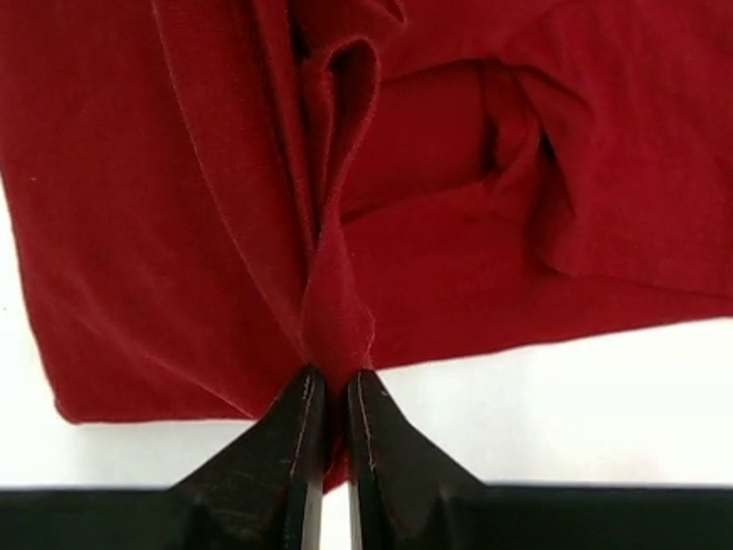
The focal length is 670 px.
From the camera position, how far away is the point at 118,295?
240mm

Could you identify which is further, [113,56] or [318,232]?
[113,56]

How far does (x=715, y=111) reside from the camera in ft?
1.066

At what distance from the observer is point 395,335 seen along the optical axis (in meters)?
0.303

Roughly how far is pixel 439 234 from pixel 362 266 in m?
0.038

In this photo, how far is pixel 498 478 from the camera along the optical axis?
33.7cm

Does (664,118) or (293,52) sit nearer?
(293,52)

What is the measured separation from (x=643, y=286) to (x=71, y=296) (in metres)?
0.264

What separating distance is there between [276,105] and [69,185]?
0.416 feet

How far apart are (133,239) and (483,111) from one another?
0.160 meters

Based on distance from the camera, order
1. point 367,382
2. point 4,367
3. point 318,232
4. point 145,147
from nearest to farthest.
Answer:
1. point 367,382
2. point 318,232
3. point 145,147
4. point 4,367

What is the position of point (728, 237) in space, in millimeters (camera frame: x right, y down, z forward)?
(182, -19, 341)

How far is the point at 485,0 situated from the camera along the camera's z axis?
0.920ft

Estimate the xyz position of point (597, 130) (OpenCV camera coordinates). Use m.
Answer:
(0.097, -0.061, 0.284)

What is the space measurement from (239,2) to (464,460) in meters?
0.246

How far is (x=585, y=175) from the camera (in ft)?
0.924

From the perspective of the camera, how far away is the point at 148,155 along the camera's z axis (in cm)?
23.3

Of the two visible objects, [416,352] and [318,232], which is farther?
[416,352]

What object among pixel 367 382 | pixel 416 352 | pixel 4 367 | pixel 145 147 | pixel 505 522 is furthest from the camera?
pixel 416 352

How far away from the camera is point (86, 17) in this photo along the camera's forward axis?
232 mm

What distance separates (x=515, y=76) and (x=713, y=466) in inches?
9.68

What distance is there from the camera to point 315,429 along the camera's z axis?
98mm

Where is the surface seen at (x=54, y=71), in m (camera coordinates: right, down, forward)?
(-0.114, -0.075, 0.236)
